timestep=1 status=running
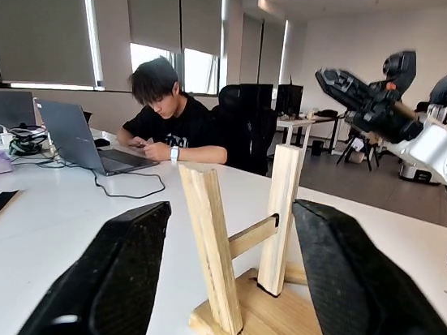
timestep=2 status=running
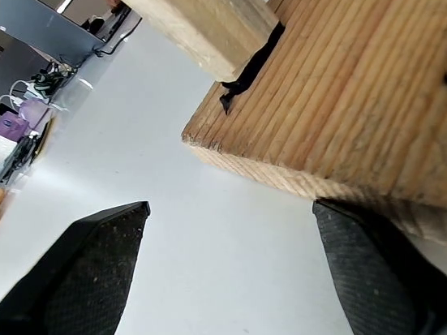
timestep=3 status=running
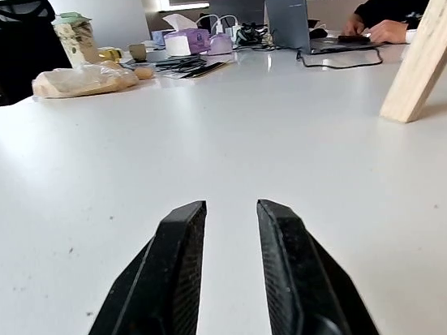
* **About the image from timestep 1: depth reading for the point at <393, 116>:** 32.9 cm
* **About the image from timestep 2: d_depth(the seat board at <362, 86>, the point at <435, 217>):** 2.7 cm
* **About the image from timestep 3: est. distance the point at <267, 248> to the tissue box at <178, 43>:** 91.1 cm
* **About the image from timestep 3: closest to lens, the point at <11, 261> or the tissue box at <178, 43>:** The point at <11, 261>
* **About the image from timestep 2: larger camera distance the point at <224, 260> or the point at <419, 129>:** The point at <224, 260>
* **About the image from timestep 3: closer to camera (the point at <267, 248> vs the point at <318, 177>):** The point at <267, 248>
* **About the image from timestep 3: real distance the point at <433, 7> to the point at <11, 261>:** 42.9 cm
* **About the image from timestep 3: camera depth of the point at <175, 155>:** 28.1 cm
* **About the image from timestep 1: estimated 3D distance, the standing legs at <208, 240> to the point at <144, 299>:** 17.7 cm
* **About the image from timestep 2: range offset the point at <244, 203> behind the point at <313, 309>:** 4.2 cm
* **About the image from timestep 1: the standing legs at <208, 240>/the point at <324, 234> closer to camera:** The point at <324, 234>
